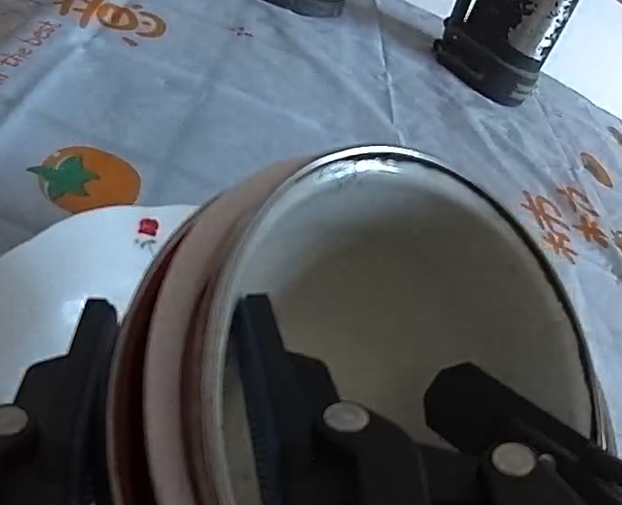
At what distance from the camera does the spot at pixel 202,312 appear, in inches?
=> approximately 3.4 in
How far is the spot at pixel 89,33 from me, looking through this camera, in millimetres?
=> approximately 355 mm
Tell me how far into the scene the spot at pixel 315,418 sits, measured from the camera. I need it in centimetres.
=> approximately 8.6 cm
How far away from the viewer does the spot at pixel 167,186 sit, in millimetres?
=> approximately 288 mm
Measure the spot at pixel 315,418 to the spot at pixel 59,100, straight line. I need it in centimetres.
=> approximately 28.0 cm
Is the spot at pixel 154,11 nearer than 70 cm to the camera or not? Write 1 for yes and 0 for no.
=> 1
